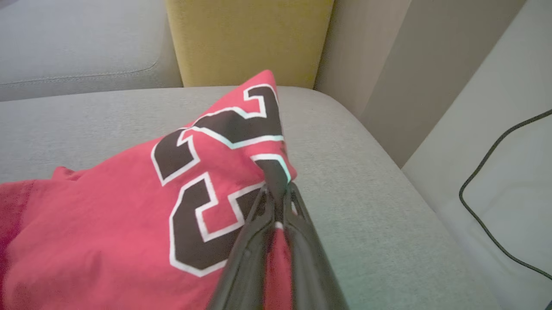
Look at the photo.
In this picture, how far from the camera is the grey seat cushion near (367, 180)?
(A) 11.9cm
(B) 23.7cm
B
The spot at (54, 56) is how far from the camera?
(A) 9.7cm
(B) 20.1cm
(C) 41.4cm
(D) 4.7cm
C
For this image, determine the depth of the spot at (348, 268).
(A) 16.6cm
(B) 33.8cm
A
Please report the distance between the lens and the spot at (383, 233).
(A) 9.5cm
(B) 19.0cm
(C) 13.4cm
B
